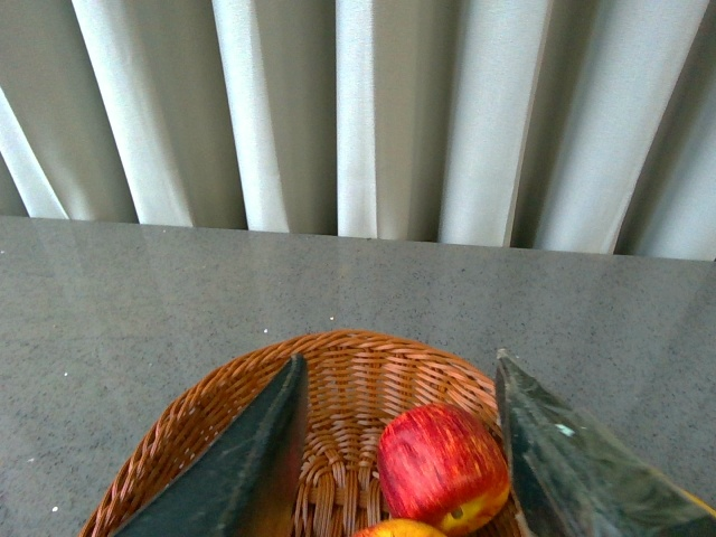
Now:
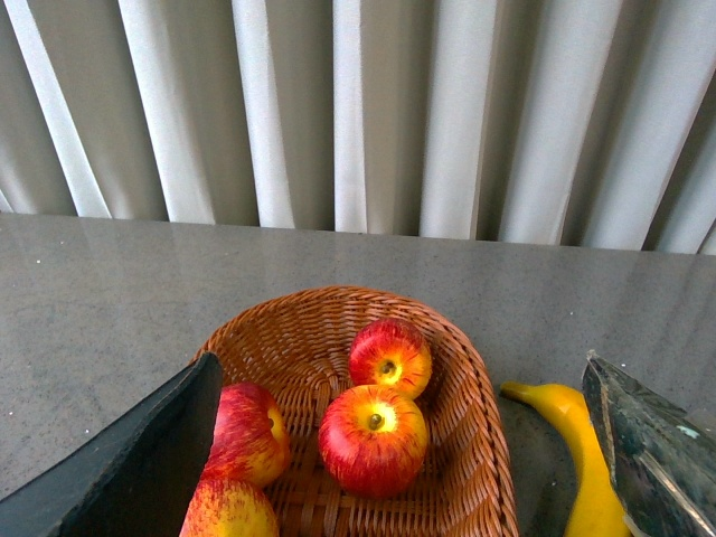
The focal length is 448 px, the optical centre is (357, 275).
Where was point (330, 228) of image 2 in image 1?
[332, 231]
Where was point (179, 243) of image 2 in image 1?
[147, 252]
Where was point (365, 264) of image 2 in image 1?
[376, 281]
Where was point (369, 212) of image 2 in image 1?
[380, 212]
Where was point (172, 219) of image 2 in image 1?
[142, 220]
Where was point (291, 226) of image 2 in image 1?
[284, 228]
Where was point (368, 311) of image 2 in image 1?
[386, 367]
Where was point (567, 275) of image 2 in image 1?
[630, 296]
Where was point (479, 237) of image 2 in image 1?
[513, 243]
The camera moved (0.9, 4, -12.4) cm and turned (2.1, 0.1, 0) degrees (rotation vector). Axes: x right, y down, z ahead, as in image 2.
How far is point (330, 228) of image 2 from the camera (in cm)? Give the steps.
Match in image 1: (332, 231)
Lens distortion: small
Without the rotation = (332, 231) rotated by (-2.1, -0.1, 0) degrees = (331, 248)
Shift in y = 248 − 228 = 20 px
Pixels from centre = 248 − 275 = -27 px
Depth = (focal length × move down − pixels from centre × move ahead) ÷ shift = (448 × 4 − (-27) × (-12.4)) ÷ 20 = (1792 − 334.8) ÷ 20 = 1457.2 ÷ 20 = 72.9 cm
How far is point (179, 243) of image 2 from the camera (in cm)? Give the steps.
Match in image 1: (147, 252)
Lens distortion: small
Without the rotation = (147, 252) rotated by (-2.1, -0.1, 0) degrees = (146, 268)
Shift in x = 146 − 179 = -33 px
Pixels from centre = 146 − 357 = -211 px
Depth = (focal length × move right − pixels from centre × move ahead) ÷ shift = (448 × 0.9 − (-211) × (-12.4)) ÷ (-33) = (403.2 − 2616.4) ÷ (-33) = -2213.2 ÷ (-33) = 67.1 cm
